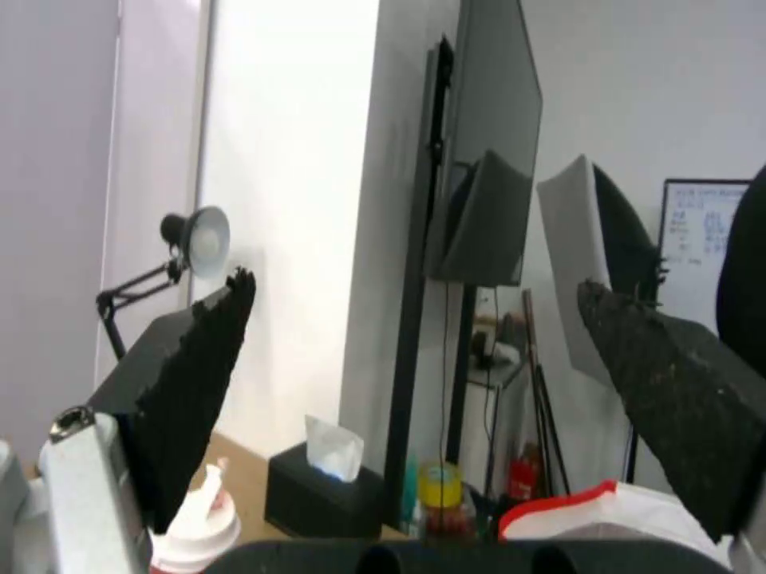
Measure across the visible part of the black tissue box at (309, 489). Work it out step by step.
Real size ≈ 21.9 cm
Edges: (267, 486), (382, 495)
Apparent size = √((382 - 267)² + (495 - 486)²) = 115 px
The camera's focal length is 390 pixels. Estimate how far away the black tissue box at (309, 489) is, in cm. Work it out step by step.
Distance = focal length × real size / apparent size = 390 × 21.9 / 115 = 74.3 cm
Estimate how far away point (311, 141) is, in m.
0.93
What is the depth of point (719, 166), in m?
2.14
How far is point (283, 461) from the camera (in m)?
0.75
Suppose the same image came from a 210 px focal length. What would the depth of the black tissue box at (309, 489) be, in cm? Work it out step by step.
Distance = focal length × real size / apparent size = 210 × 21.9 / 115 = 40.0 cm
